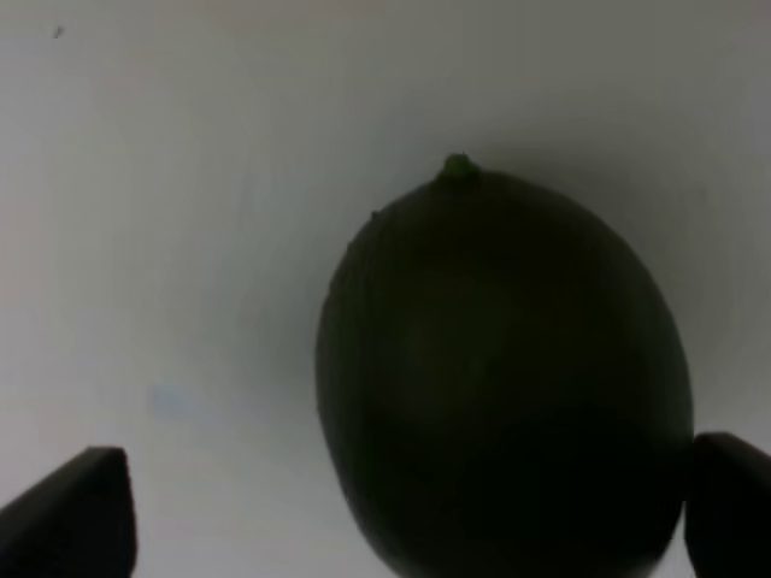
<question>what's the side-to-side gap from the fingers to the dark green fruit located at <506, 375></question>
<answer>Probably 0.5 in to the right.</answer>
